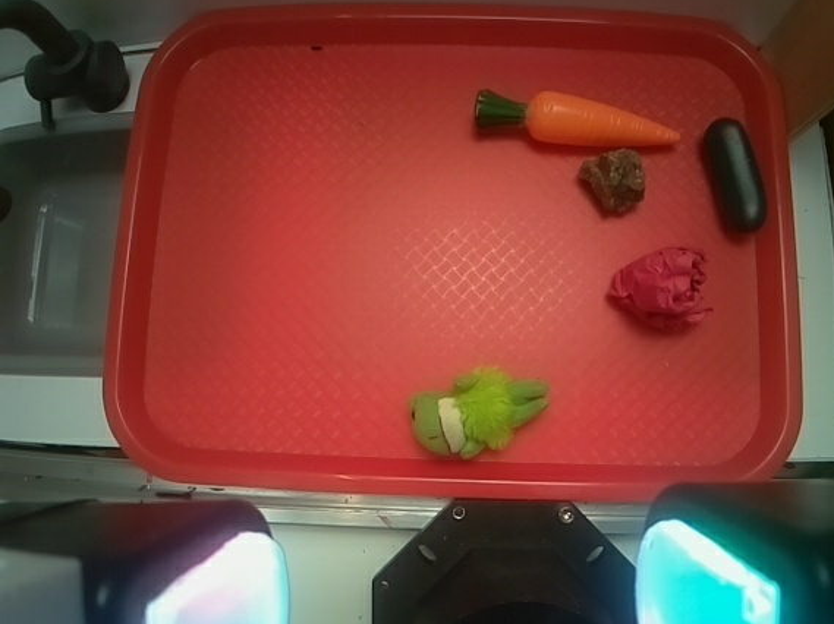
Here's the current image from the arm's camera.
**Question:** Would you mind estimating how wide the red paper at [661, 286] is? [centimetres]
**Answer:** 5.2 cm

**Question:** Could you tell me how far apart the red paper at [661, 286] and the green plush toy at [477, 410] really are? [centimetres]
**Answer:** 11.7 cm

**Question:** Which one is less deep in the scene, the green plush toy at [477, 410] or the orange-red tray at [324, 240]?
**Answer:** the green plush toy

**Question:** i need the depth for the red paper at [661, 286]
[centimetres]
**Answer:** 25.1 cm

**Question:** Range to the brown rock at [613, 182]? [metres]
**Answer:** 0.274 m

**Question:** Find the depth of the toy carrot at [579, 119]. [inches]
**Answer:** 11.2 in

